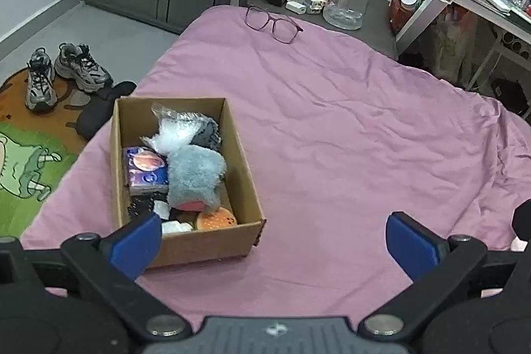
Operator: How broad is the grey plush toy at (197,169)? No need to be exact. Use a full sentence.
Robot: From the image, the width of the grey plush toy at (197,169) is estimated at 6 cm.
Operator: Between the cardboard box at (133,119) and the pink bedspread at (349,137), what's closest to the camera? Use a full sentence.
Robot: Between the cardboard box at (133,119) and the pink bedspread at (349,137), the lens is nearest to the cardboard box.
